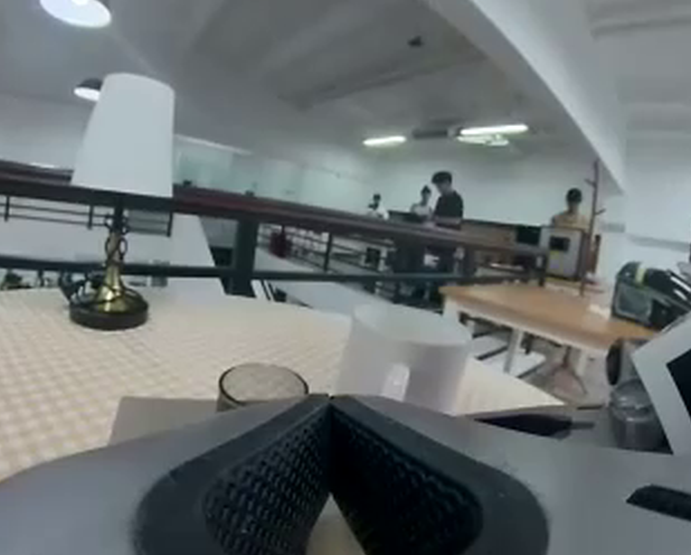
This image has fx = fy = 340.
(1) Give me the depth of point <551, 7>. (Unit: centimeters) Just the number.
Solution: 196
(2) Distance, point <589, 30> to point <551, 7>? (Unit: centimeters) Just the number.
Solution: 117
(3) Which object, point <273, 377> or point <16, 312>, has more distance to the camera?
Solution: point <16, 312>
